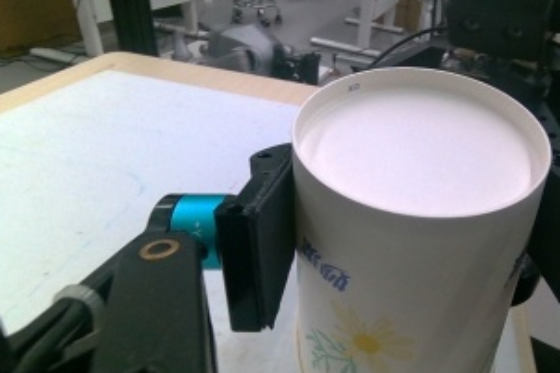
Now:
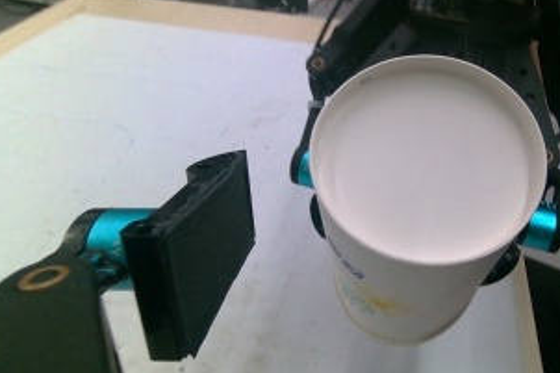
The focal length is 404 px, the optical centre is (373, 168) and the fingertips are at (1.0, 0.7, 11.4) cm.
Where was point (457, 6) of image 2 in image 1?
[480, 67]
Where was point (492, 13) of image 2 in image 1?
[510, 73]
